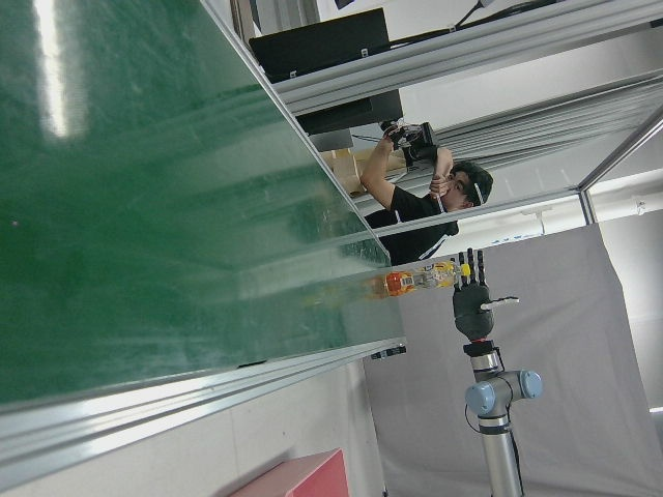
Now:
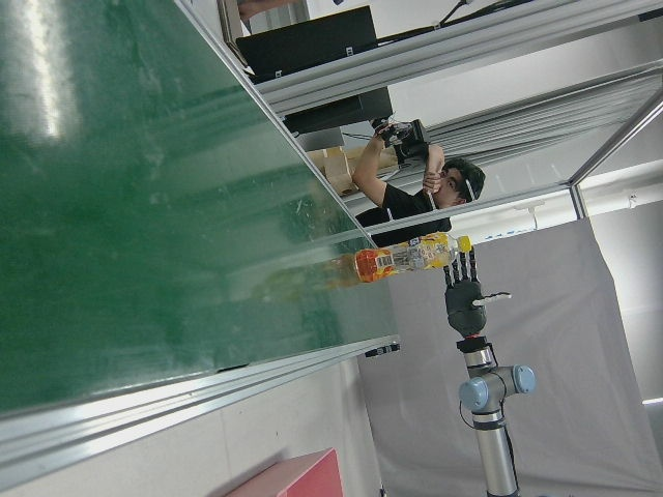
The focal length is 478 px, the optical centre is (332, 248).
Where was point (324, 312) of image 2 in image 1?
[332, 312]
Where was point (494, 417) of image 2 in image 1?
[500, 422]
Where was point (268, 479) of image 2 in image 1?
[273, 479]
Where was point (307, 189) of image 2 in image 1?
[318, 190]
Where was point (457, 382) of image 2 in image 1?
[463, 386]
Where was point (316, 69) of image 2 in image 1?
[328, 70]
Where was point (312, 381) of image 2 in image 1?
[317, 382]
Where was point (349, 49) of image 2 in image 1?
[364, 50]
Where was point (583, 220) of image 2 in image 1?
[592, 225]
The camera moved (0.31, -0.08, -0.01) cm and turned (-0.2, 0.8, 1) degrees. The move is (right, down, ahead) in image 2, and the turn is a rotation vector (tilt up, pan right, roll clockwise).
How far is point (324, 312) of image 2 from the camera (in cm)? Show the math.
Match in image 1: (332, 312)
Lens distortion: small
Corrected for the turn = (332, 312) rotated by (0.2, -0.8, -1) degrees = (326, 310)
Shift in x = 326 - 324 = 2 px, too small to triangulate
Depth by eye: about 56.7 cm
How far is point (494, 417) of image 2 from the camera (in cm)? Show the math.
Match in image 1: (500, 422)
Lens distortion: small
Corrected for the turn = (500, 422) rotated by (0.2, -0.8, -1) degrees = (495, 416)
Shift in x = 495 - 494 = 1 px, too small to triangulate
Depth by eye: about 121.1 cm
